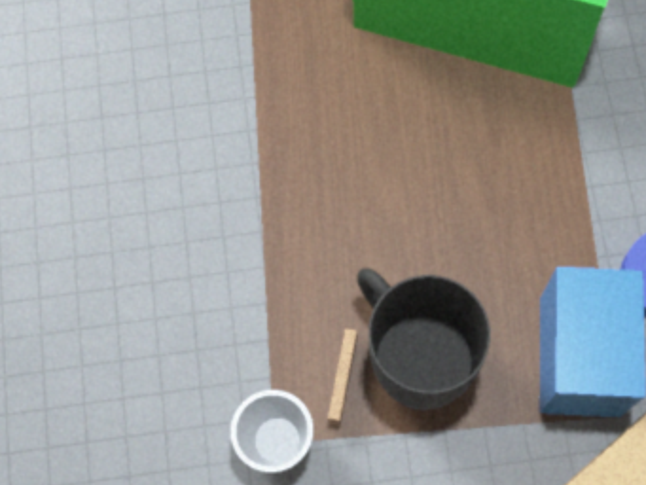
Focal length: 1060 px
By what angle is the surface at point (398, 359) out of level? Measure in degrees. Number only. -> 0
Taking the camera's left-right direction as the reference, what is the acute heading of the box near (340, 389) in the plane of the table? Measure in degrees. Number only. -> 79
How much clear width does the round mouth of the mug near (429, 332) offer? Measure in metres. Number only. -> 0.07
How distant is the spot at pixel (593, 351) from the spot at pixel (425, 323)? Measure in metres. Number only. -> 0.13
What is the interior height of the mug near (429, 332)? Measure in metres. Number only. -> 0.08
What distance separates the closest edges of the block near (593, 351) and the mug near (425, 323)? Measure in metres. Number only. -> 0.04
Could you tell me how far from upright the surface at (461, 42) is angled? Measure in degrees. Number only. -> 0
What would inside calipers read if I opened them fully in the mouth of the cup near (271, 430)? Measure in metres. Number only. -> 0.05
